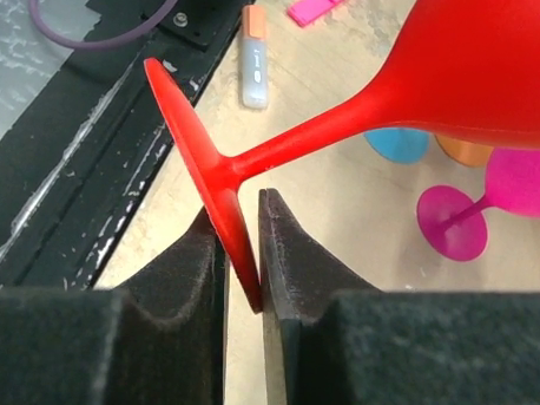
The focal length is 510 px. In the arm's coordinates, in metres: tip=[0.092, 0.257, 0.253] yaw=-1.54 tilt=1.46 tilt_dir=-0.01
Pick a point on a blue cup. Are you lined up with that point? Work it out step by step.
Blue cup: at (397, 143)
Spot straight below the gripper: (244, 197)
Error right in the picture ≈ 0.223 m
Error up in the picture ≈ 0.201 m
Picture right, in the arm's axes = (cos(yaw), sin(yaw)) = (cos(-1.54), sin(-1.54)) = (0.031, -1.000)
Picture up, in the arm's axes = (-sin(yaw), cos(yaw)) = (1.000, 0.031)
Move = error right * picture right + error up * picture up = 0.223 * (0.031, -1.000) + 0.201 * (1.000, 0.031) = (0.208, -0.217) m
New position = tip + move = (0.092, 0.257) + (0.208, -0.217) = (0.300, 0.040) m
Distance to move = sqrt(0.208^2 + (-0.217)^2) = 0.301 m
Lined up (within 0.02 m)? 0.301 >= 0.02, so no
